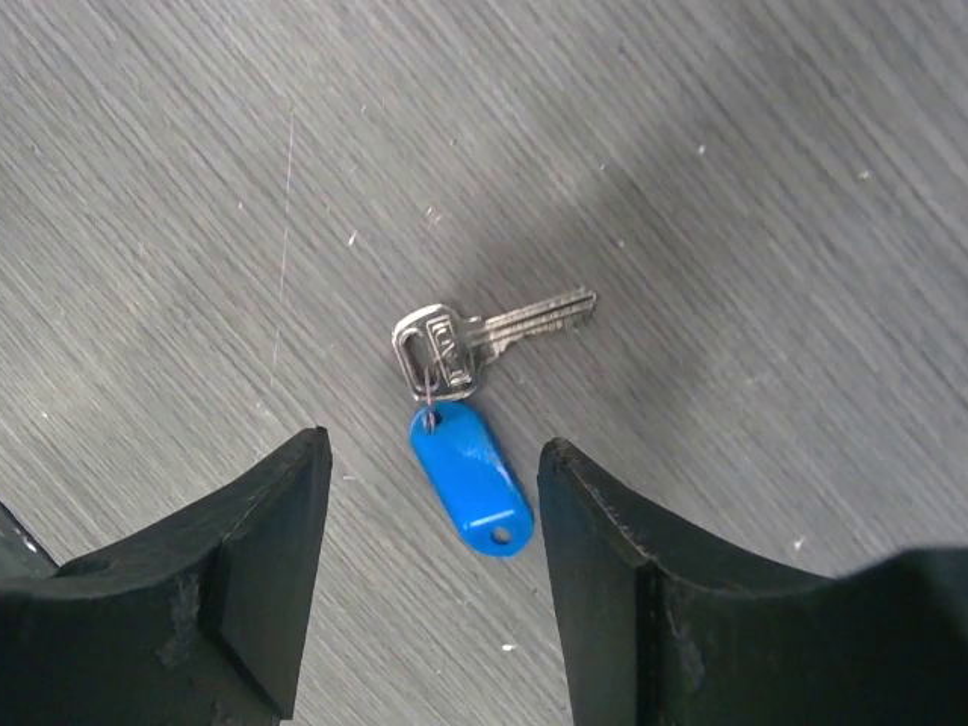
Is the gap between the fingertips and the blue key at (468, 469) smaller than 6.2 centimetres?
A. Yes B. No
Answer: A
